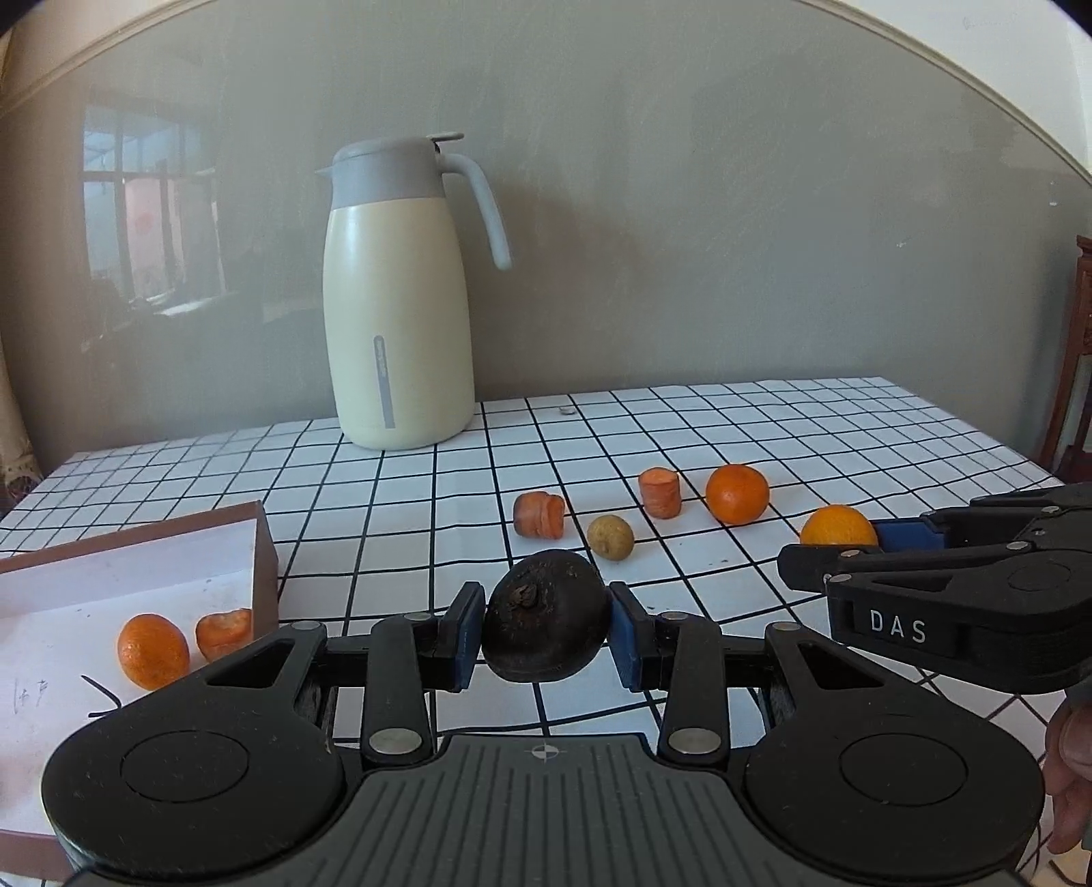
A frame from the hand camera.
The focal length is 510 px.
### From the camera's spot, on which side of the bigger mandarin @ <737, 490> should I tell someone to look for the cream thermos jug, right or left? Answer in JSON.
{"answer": "left"}

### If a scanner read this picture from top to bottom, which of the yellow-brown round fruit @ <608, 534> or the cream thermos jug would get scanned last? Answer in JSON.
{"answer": "the yellow-brown round fruit"}

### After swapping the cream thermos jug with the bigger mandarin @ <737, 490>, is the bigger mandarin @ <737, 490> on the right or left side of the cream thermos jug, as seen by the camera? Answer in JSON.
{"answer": "left"}

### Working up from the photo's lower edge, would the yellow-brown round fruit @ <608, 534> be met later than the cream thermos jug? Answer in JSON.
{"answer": "no"}

